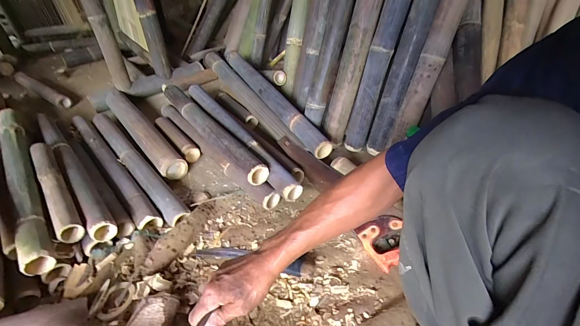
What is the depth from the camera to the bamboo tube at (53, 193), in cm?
75.9
